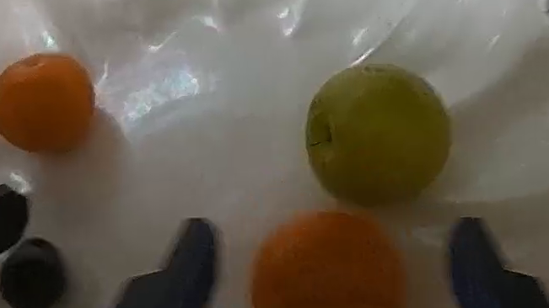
- Quick one: depth of the green fruit? Roughly is fine. Spell it out.
- Sixteen centimetres.
- is the green fruit thinner than 2 centimetres across
- No.
